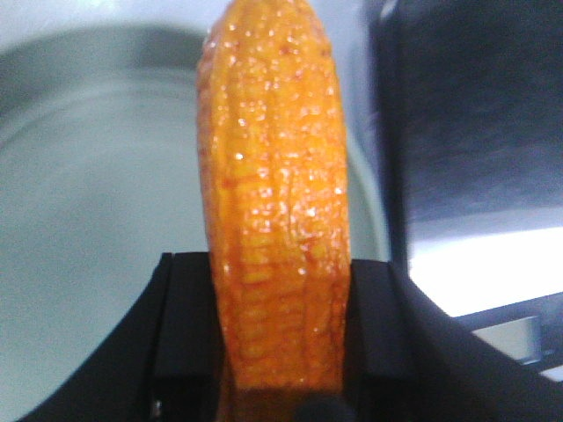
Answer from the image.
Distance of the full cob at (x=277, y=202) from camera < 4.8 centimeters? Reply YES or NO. NO
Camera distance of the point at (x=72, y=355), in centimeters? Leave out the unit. 17.2
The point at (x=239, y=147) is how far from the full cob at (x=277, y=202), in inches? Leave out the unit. 0.6
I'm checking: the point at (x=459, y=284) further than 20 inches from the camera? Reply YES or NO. NO
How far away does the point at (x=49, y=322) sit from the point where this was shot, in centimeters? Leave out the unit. 17.0
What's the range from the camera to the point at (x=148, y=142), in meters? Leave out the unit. 0.177
